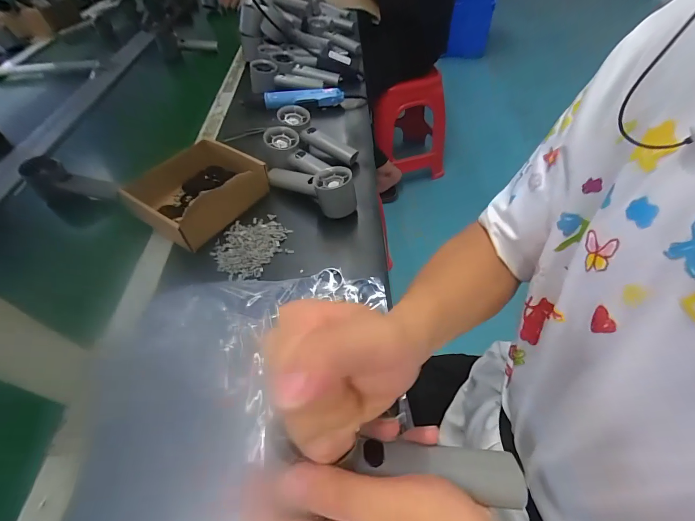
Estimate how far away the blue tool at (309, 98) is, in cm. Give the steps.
Opposite edges: (264, 101), (344, 96)
Actual size across the view ≈ 16.6 cm
Size in pixels = √((344 - 264)² + (101 - 96)²) = 80 px
Focal length ≈ 340 px
Distance from the camera = focal length · actual size / size in pixels = 340 · 16.6 / 80 = 70.6 cm
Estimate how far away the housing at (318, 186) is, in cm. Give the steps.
Opposite edges: (269, 182), (353, 180)
Actual size across the view ≈ 12.8 cm
Size in pixels = √((353 - 269)² + (182 - 180)²) = 84 px
Distance from the camera = focal length · actual size / size in pixels = 340 · 12.8 / 84 = 51.8 cm
